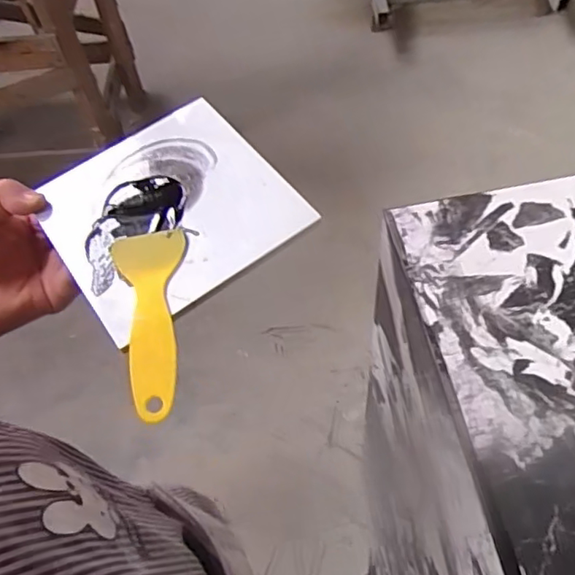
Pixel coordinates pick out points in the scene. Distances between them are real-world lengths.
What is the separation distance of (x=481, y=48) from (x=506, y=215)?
1.979m

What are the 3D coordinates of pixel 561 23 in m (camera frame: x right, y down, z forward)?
(1.002, -0.965, 2.130)

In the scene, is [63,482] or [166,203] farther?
[166,203]

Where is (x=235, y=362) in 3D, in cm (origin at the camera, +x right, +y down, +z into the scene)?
(-14.4, 20.6, 160.5)

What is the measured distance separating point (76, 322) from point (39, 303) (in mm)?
1357

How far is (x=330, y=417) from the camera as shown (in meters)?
1.483

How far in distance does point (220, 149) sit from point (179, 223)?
66 mm

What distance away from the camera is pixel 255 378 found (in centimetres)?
157.6

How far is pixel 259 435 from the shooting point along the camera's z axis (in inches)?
58.77

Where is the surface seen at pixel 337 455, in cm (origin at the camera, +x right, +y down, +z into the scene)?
(12.2, 40.9, 141.5)

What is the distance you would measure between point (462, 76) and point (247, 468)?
63.54 inches

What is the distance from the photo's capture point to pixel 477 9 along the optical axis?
2167mm

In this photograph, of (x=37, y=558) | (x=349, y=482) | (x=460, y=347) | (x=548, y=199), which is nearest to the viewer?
(x=37, y=558)

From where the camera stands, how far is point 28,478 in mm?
332

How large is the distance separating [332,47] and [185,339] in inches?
50.78

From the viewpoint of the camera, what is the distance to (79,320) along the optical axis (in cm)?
170.8

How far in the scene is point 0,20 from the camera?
1880 millimetres

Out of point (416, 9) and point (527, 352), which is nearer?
point (527, 352)

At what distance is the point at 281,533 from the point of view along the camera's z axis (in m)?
1.293

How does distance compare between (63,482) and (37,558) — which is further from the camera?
(63,482)

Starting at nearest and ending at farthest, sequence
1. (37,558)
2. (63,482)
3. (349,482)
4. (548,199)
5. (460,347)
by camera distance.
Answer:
(37,558) < (63,482) < (460,347) < (548,199) < (349,482)

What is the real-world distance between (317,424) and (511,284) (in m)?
1.121

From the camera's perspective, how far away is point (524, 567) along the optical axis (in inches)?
12.64
